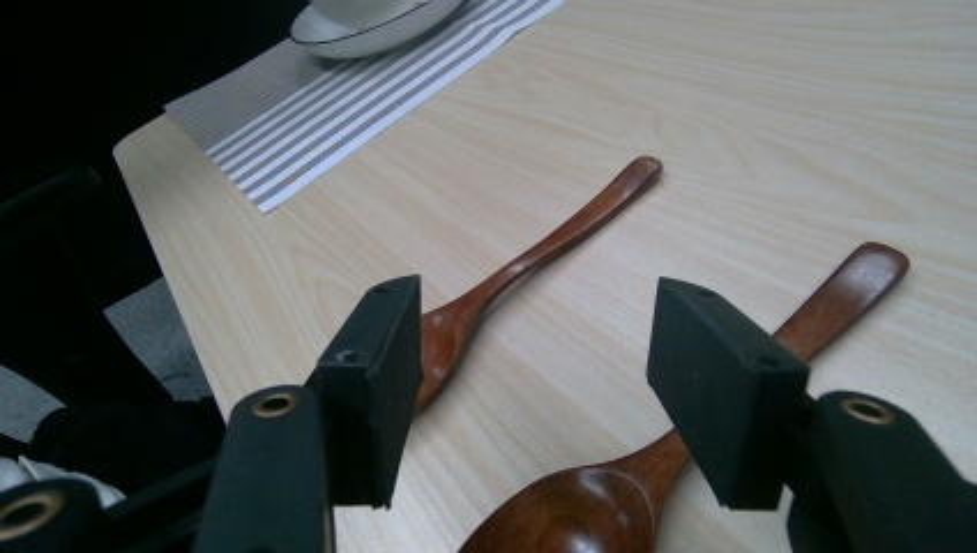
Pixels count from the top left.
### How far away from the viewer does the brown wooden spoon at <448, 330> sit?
19.6cm.

